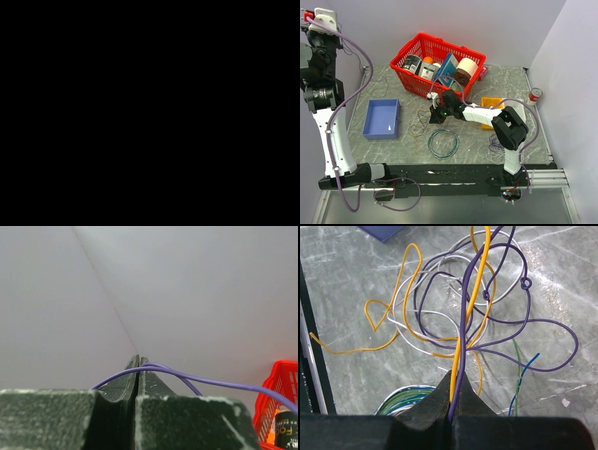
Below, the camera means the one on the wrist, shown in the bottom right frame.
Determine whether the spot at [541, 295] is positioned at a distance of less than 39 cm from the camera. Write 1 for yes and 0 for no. 1
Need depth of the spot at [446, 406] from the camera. 8.8 cm
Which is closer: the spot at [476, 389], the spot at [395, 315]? The spot at [476, 389]
